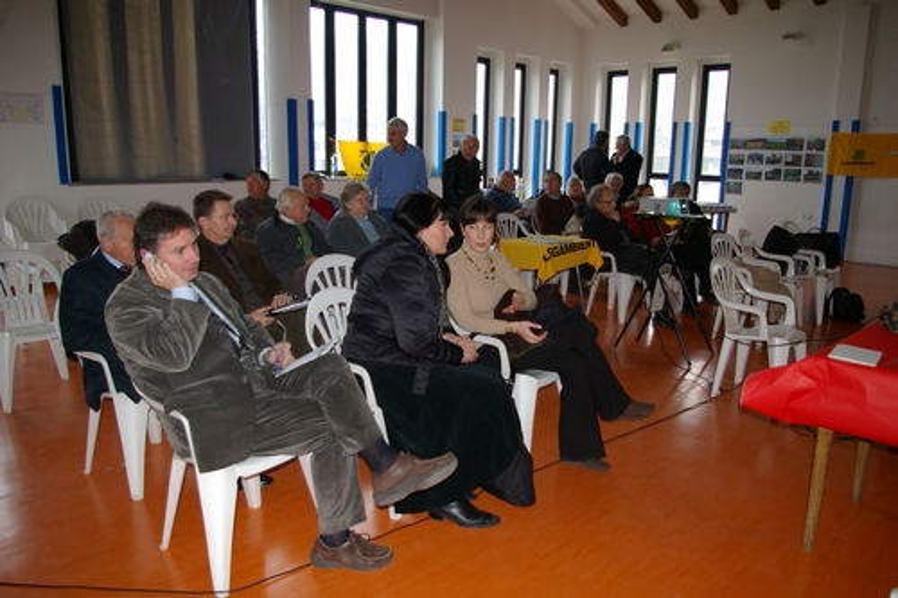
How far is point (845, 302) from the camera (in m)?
5.766
